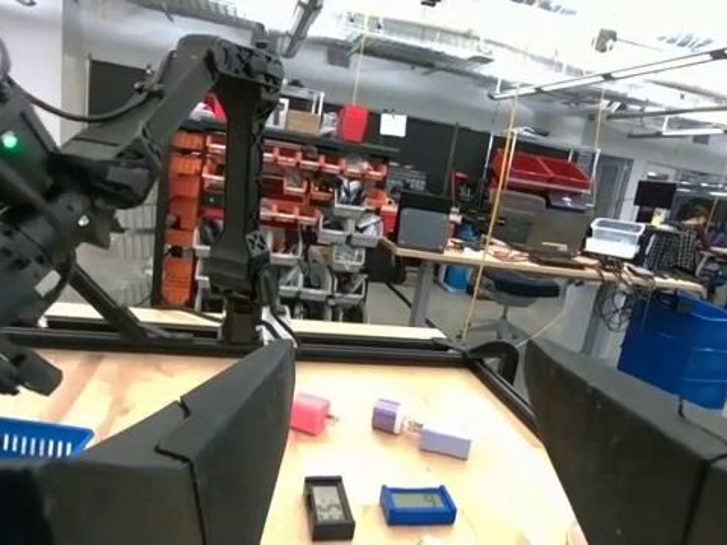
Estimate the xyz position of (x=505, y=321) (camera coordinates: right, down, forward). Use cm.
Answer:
(100.5, 34.8, 346.8)

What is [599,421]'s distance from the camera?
3.04 inches

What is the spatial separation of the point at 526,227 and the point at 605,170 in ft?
9.535

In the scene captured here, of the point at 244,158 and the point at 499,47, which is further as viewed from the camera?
the point at 499,47

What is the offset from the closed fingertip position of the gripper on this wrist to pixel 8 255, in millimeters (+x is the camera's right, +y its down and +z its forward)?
(-266, -31, 240)

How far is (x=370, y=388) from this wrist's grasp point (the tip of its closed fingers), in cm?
57.1

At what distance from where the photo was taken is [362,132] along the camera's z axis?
2347mm

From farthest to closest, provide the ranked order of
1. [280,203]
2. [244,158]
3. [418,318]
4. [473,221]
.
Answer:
[473,221] → [418,318] → [280,203] → [244,158]

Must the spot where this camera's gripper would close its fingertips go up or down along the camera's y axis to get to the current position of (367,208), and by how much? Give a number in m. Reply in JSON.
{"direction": "up", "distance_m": 0.323}

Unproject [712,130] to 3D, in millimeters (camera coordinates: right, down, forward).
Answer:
(3528, -1432, 4902)

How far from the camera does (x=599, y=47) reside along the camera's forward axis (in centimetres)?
432.2

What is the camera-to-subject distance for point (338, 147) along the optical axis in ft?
7.536

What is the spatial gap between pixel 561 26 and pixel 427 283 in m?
3.068

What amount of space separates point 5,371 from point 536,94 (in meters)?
5.609

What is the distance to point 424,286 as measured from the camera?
2.663 m

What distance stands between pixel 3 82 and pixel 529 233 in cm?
286.5

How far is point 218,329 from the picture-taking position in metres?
0.730

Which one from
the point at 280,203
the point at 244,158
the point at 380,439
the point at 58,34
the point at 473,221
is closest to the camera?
the point at 380,439

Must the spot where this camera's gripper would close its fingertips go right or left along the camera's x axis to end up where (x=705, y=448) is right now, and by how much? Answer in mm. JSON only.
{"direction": "right", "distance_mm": 31}

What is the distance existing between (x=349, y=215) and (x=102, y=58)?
348.4cm

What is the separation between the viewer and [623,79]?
4.785 metres

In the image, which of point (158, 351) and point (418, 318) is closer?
point (158, 351)

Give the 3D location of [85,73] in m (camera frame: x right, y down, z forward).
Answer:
(-2.500, -1.792, 4.356)

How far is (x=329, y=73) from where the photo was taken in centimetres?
488.4

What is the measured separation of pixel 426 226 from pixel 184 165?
1258 millimetres

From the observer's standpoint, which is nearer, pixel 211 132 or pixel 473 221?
pixel 211 132

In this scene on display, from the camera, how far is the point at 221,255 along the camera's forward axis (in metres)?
0.665
